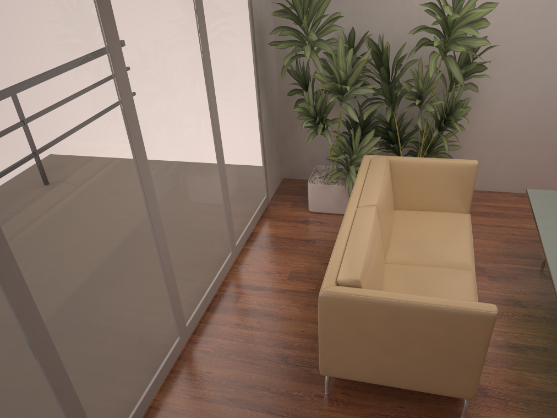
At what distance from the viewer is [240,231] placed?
4.22 metres

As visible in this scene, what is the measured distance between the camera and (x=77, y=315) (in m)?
2.18

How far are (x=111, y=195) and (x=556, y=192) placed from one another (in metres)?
3.19

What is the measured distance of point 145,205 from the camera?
2.69 meters

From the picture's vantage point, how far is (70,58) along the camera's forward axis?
2067mm

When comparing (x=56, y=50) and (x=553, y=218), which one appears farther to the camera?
(x=553, y=218)

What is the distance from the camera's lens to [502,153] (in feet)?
15.5

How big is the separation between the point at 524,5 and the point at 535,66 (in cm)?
51

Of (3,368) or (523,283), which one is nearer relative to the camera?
(3,368)

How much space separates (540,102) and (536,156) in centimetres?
51

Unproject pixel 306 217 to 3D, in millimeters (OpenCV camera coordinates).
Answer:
(275, 82, 4721)

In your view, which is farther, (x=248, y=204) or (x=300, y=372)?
(x=248, y=204)

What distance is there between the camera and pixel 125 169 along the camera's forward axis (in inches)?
97.9

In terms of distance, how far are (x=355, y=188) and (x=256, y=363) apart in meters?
1.39

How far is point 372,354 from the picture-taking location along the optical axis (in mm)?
2588

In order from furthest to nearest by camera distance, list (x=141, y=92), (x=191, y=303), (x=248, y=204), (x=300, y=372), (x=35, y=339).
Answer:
(x=248, y=204), (x=191, y=303), (x=300, y=372), (x=141, y=92), (x=35, y=339)

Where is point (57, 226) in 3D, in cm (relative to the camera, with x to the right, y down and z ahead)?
(-92, 7, 203)

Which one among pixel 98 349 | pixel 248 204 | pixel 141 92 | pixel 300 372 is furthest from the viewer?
pixel 248 204

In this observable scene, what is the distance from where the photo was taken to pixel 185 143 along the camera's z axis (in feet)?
10.2

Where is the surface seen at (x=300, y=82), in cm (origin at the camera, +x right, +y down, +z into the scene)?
(20, -111, 441)

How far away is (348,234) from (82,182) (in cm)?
153

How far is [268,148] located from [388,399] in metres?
2.79

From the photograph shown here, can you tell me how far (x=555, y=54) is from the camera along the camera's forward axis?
13.9ft
